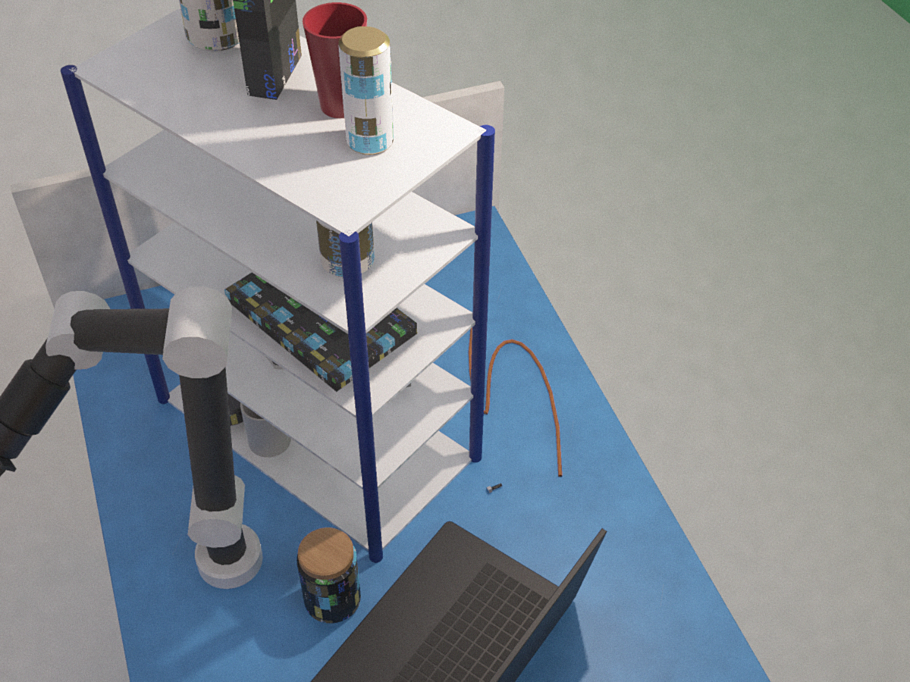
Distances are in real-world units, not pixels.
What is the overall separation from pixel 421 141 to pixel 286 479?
65.6 centimetres

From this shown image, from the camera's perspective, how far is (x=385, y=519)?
168.2 centimetres

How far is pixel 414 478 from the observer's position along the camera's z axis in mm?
1731

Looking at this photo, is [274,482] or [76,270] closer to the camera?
[274,482]

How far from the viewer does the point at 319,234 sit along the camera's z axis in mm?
1323

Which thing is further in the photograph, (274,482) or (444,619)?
(274,482)

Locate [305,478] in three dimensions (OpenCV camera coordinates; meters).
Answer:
(-0.225, 0.207, 1.730)

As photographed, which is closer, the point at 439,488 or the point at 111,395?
the point at 439,488

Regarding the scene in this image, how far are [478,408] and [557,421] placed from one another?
0.196 metres

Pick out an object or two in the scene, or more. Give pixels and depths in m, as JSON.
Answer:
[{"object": "jar", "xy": [328, 575], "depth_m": 1.482}]

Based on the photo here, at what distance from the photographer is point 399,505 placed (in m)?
1.698

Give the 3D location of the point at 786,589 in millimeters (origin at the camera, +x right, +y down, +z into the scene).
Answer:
(719, 540, 2493)

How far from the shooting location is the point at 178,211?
1435 mm

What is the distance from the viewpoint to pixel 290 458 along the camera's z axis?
69.08 inches

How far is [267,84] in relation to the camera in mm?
1319

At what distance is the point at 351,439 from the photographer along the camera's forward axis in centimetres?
158.6

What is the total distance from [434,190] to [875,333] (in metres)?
1.484

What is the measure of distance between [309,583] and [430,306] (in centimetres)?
39.8
